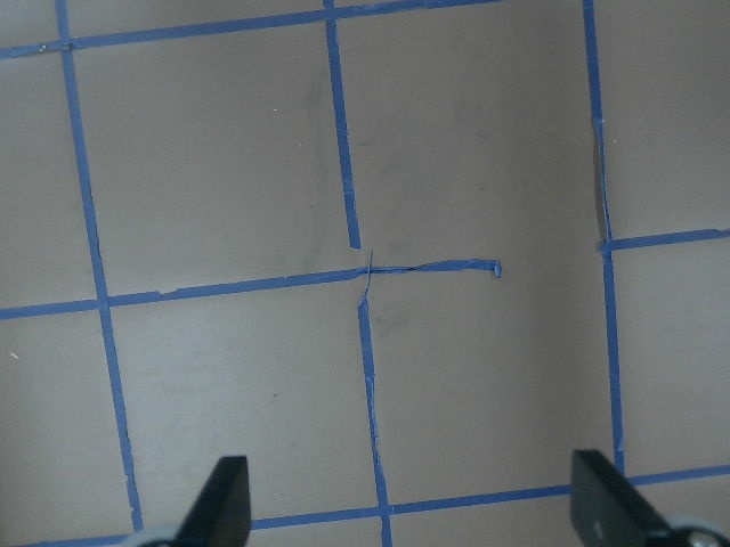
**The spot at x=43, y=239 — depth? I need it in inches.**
Around 19.5in

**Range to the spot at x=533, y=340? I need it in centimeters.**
Around 51.4cm

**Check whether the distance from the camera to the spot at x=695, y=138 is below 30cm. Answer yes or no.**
No

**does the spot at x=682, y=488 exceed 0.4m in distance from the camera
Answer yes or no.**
Yes

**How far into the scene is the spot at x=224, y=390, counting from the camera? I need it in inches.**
Around 20.3in

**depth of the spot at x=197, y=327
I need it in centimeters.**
Around 50.8cm

